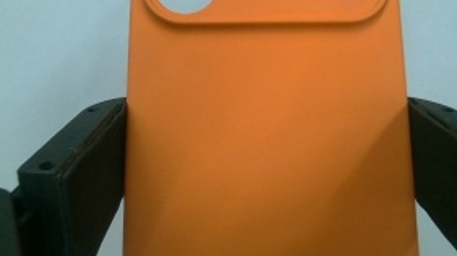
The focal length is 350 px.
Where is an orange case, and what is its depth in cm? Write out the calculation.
Location: (269, 195)
Endpoints: (128, 97), (405, 97)
Apparent size = 405 − 128 = 277 px
True size ≈ 6.7 cm
Distance from the camera = focal length × true size / apparent size = 350 × 6.7 / 277 = 8.5 cm
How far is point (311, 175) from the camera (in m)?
0.082
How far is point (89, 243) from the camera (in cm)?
6.7
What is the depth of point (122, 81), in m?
0.212
